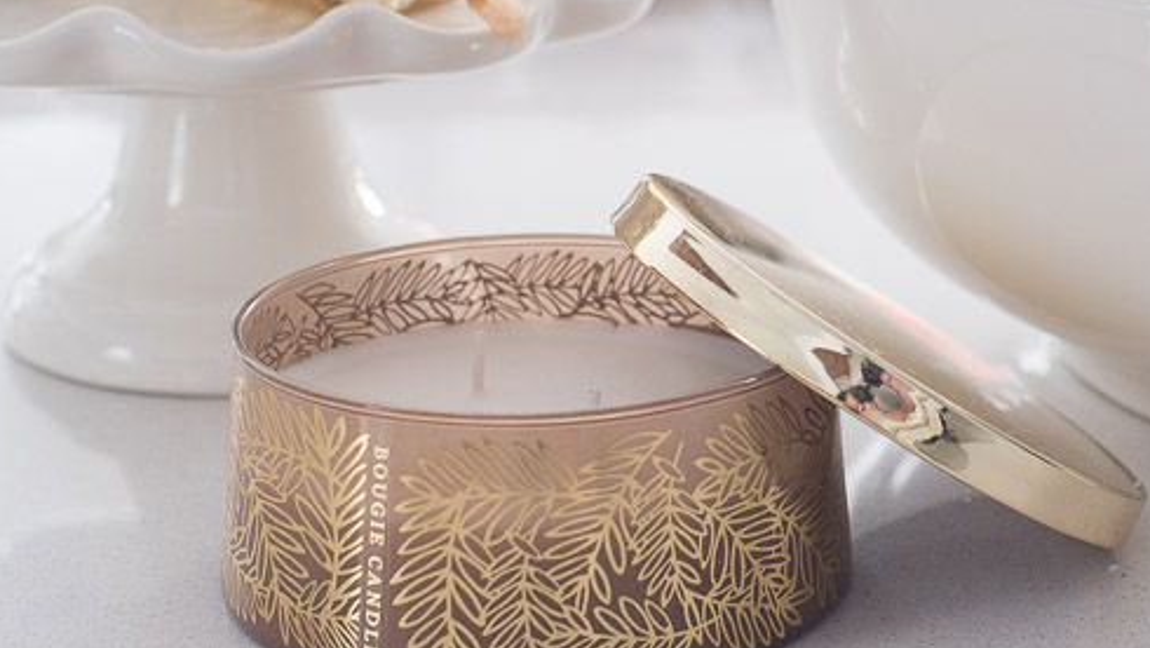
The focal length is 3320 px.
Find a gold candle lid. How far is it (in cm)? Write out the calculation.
Pixel: (878, 365)
Opposite edges: (630, 200), (1132, 524)
Apparent span = √((1132 - 630)² + (524 - 200)²) = 597 px
Physical span ≈ 11.3 cm
Depth = focal length × physical span / apparent span = 3320 × 11.3 / 597 = 62.8 cm
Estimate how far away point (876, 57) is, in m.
0.70
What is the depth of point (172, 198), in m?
0.78
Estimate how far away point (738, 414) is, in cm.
62.4
